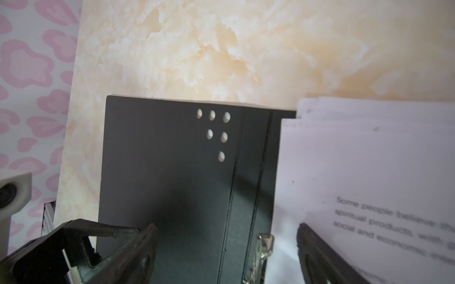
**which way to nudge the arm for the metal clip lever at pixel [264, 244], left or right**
The answer is right.

